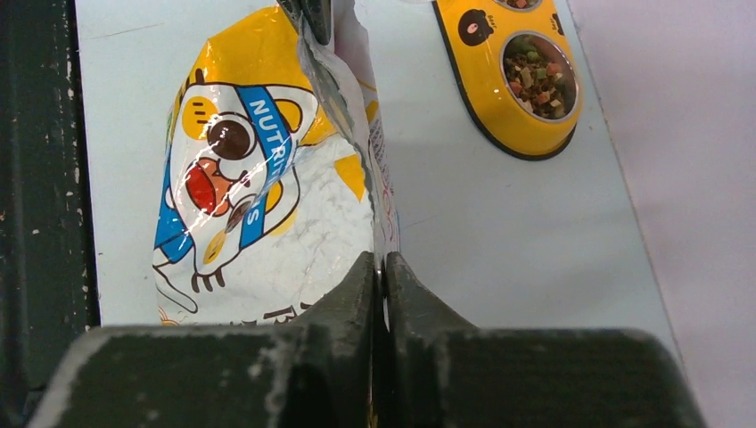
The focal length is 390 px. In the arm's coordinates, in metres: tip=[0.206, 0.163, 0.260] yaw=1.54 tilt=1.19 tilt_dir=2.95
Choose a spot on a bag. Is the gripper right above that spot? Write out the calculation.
Bag: at (268, 205)
Spot straight below the gripper: (286, 297)
Gap right in the picture ~ -0.039 m
Gap up in the picture ~ 0.032 m
Picture right, in the arm's axes = (cos(yaw), sin(yaw)) = (cos(1.54), sin(1.54)) = (0.031, 1.000)
Picture up, in the arm's axes = (-sin(yaw), cos(yaw)) = (-1.000, 0.031)
Move = gap right * picture right + gap up * picture up = -0.039 * (0.031, 1.000) + 0.032 * (-1.000, 0.031) = (-0.033, -0.038) m
Goal = tip + move = (0.206, 0.163) + (-0.033, -0.038) = (0.173, 0.125) m
Distance to move = sqrt((-0.033)**2 + (-0.038)**2) = 0.050 m
Lined up (within 0.02 m)? 0.050 >= 0.02, so no
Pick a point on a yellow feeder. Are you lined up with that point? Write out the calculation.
Yellow feeder: at (482, 85)
Spot straight below the gripper: (286, 297)
Gap right in the picture ~ 0.234 m
Gap up in the picture ~ 0.275 m
Picture right, in the arm's axes = (cos(yaw), sin(yaw)) = (cos(1.54), sin(1.54)) = (0.031, 1.000)
Picture up, in the arm's axes = (-sin(yaw), cos(yaw)) = (-1.000, 0.031)
Move = gap right * picture right + gap up * picture up = 0.234 * (0.031, 1.000) + 0.275 * (-1.000, 0.031) = (-0.268, 0.243) m
Goal = tip + move = (0.206, 0.163) + (-0.268, 0.243) = (-0.062, 0.406) m
Distance to move = sqrt((-0.268)**2 + 0.243**2) = 0.362 m
Lined up (within 0.02 m)? 0.362 >= 0.02, so no
